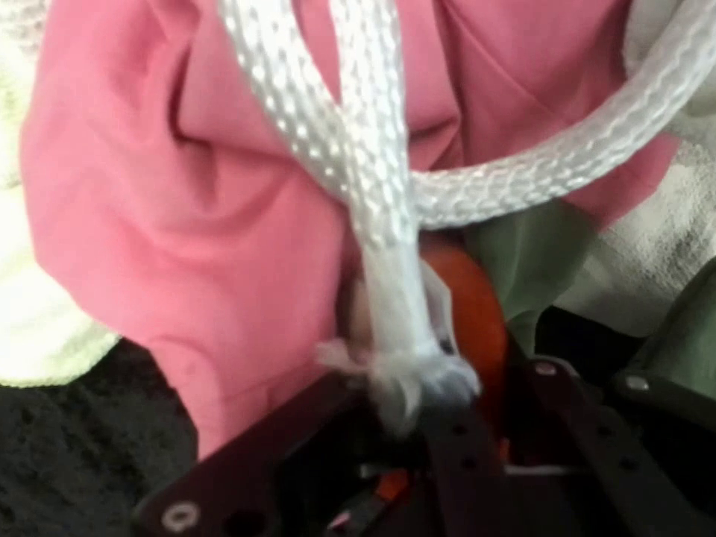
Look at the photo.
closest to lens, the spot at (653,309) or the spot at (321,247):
the spot at (321,247)
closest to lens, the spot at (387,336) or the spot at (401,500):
the spot at (401,500)
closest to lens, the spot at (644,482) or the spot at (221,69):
the spot at (644,482)
